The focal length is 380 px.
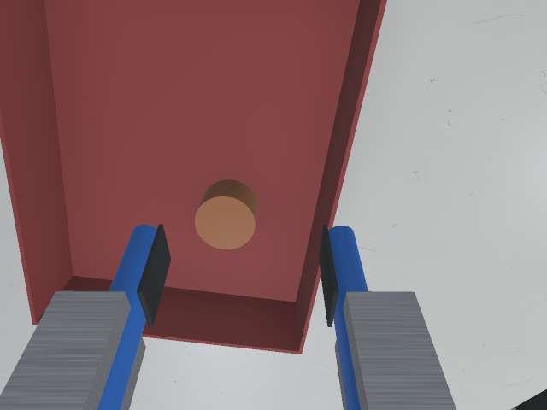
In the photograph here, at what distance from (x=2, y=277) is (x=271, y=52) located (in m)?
0.27

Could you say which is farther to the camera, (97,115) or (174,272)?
(174,272)

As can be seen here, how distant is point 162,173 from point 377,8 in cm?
16.2

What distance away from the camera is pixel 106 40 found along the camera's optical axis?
220 millimetres

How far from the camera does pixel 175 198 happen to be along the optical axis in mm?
263

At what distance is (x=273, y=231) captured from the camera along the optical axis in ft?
0.90

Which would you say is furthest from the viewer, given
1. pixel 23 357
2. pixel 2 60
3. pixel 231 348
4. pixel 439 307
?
pixel 231 348

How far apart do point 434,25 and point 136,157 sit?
0.20m

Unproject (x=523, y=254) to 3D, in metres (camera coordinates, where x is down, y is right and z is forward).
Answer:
(0.037, 0.186, 0.284)

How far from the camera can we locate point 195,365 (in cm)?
33.7

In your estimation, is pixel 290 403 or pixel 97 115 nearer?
pixel 97 115

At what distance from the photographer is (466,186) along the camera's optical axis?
0.26 metres

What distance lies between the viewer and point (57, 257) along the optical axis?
26.4 centimetres

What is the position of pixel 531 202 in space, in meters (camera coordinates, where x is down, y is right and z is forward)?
(-0.001, 0.179, 0.266)

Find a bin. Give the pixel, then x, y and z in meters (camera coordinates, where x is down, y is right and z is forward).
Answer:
[176, 129], at (-0.048, -0.061, 0.242)

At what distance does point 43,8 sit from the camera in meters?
0.21

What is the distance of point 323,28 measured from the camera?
8.51 inches

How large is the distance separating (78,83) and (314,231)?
174 mm

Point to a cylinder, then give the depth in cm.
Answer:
(226, 214), 23.8 cm
